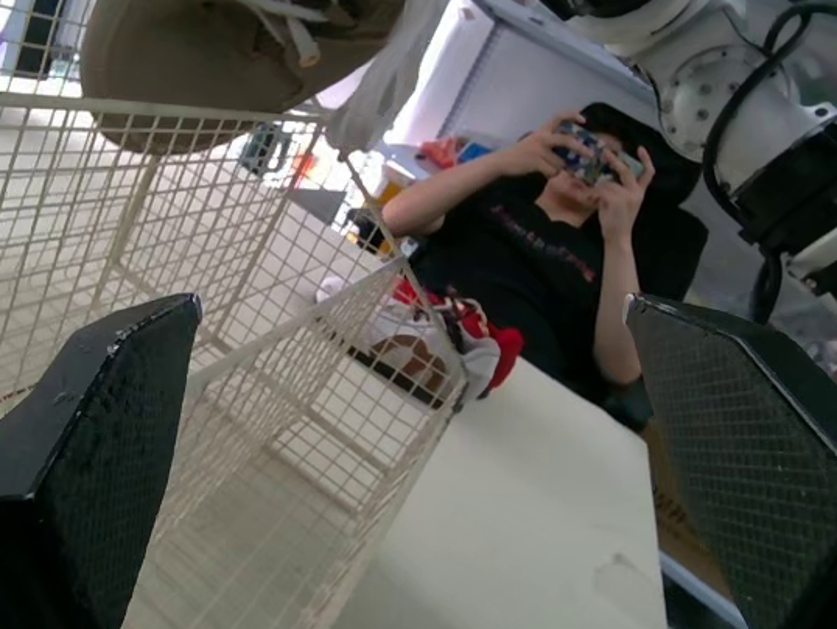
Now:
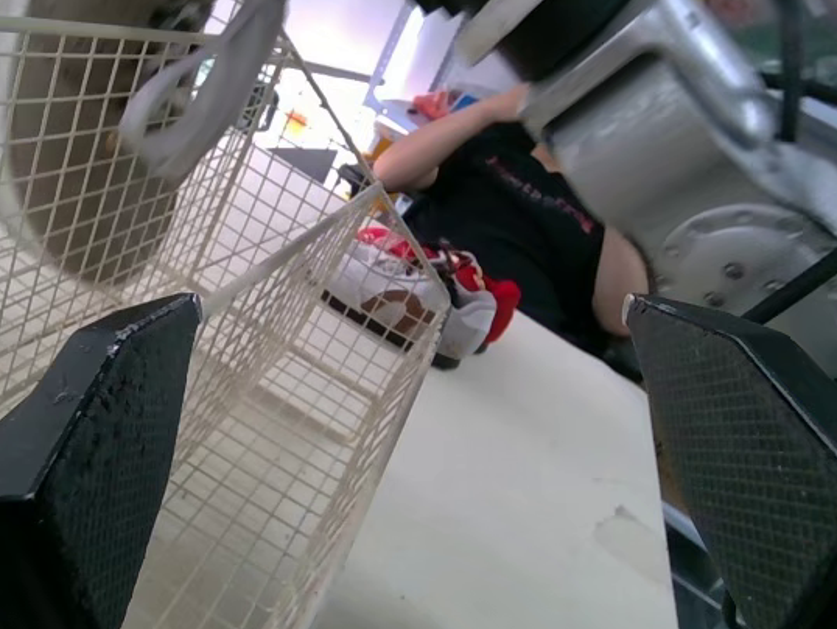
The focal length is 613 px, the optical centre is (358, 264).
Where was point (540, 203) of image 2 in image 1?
[543, 251]
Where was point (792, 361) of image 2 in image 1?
on the gripper
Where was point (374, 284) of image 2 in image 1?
[383, 328]
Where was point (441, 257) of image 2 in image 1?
[447, 304]
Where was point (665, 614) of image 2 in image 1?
out of view
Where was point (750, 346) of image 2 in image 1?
on the gripper
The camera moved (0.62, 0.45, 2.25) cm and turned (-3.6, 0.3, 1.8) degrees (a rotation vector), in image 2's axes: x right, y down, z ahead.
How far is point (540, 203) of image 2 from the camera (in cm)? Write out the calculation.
In image 1: (543, 251)
Lens distortion: small
Corrected for the turn = (543, 251) rotated by (3.6, -0.3, -1.8) degrees = (539, 207)
Shift in y = 207 − 203 = 4 px, too small to triangulate
Depth ≈ 103.4 cm
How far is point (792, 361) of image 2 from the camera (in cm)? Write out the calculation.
In image 1: it moves with the camera, so can't triangulate
Depth ≈ 7.0 cm
